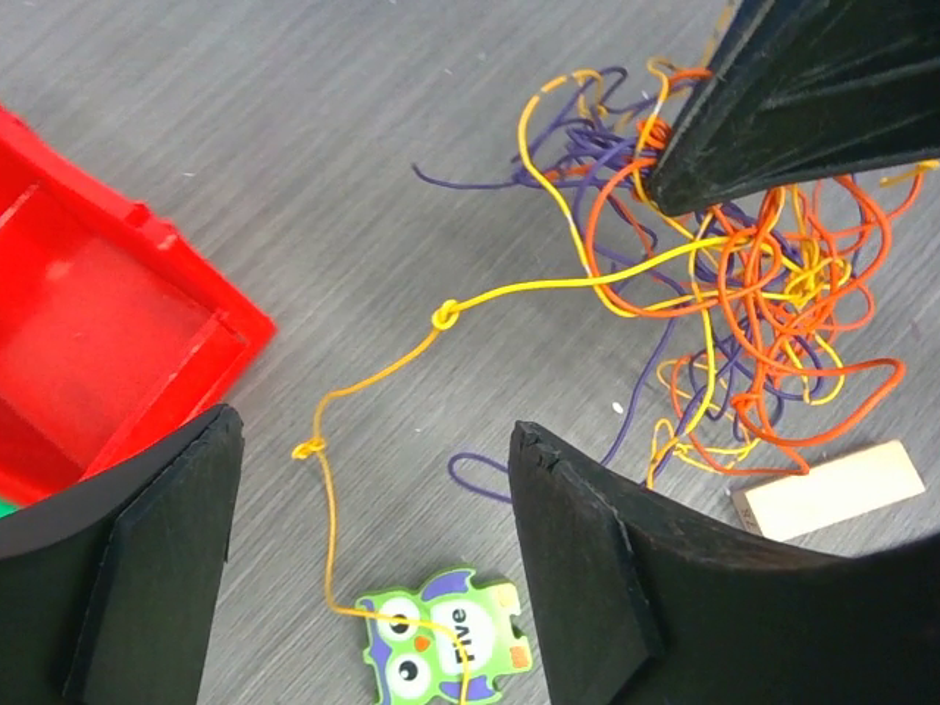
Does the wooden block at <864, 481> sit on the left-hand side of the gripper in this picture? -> no
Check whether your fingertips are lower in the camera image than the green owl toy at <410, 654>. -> no
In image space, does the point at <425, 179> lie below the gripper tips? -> no
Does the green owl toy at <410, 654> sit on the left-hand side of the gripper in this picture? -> no
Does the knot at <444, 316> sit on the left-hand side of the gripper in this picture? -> no
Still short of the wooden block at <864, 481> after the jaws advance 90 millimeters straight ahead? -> no
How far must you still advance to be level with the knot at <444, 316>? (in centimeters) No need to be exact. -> about 14 centimeters
